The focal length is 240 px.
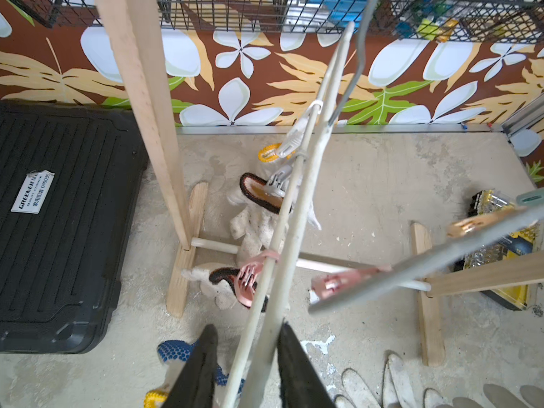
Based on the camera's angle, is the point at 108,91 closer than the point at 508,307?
Yes

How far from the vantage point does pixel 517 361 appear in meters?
0.436

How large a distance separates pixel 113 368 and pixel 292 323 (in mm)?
274

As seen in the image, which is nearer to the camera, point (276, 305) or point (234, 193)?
point (276, 305)

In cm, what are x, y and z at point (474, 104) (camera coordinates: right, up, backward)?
(47.0, 21.9, -61.1)

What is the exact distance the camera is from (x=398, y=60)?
0.472m

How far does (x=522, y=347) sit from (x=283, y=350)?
578 mm

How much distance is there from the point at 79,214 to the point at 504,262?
568mm

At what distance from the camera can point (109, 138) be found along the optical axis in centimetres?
38.1

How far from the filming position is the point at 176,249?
0.407 m

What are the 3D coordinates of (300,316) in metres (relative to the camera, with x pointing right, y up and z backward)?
(0.045, -0.173, -0.403)

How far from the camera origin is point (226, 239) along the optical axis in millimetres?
429

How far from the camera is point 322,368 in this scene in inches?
14.98

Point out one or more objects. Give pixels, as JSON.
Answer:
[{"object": "hanger", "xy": [251, 273]}]

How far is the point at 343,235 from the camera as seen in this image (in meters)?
0.471

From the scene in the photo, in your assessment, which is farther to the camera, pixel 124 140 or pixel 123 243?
pixel 124 140

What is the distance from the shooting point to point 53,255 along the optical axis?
30.1cm

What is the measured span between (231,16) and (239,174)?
24.6cm
